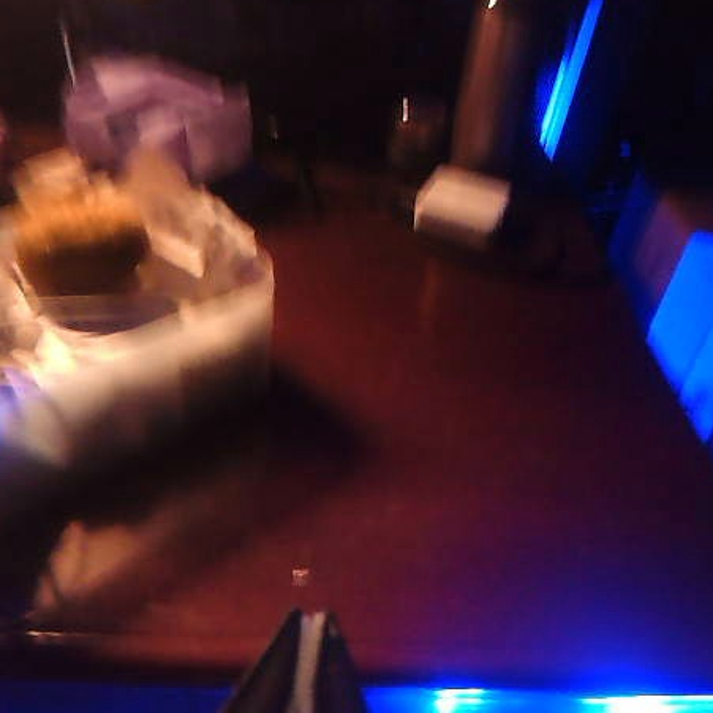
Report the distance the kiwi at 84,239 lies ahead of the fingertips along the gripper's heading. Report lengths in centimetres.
~29.8cm
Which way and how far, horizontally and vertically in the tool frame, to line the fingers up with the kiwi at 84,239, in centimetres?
Left 15.3cm, down 6.3cm
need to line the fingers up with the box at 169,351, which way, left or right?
Left
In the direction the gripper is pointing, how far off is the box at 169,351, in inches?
~10.5in
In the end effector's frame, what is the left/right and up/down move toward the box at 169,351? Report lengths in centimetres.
Left 10.6cm, down 11.4cm
